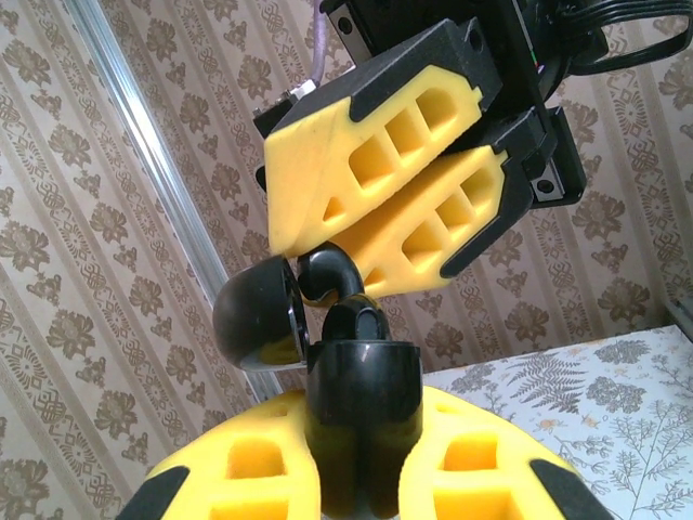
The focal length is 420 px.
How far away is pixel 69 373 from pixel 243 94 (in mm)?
511

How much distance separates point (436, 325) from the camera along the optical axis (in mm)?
735

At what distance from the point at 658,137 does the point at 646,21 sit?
0.14m

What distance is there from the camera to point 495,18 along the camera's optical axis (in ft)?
0.37

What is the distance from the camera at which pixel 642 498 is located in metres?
0.35

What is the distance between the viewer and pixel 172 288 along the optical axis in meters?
0.78

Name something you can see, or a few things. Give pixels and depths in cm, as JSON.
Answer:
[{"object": "glossy black shell", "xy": [363, 401], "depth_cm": 6.5}, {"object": "black earbud", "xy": [324, 271], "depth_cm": 9.8}]

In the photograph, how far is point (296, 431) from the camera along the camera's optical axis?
0.237 ft

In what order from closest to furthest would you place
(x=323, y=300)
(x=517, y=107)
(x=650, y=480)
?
(x=323, y=300), (x=517, y=107), (x=650, y=480)

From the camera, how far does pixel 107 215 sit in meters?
0.70

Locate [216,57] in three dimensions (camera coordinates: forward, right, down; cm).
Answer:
(72.4, -23.2, -35.0)

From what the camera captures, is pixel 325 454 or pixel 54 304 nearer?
pixel 325 454

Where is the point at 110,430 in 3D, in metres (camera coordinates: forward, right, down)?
(0.606, -0.347, 0.247)

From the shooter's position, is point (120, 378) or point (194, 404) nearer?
point (120, 378)

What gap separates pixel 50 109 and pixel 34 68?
68 mm

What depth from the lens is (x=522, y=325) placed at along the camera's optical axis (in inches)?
26.95

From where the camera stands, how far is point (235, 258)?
836mm

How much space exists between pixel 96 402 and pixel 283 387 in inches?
14.87
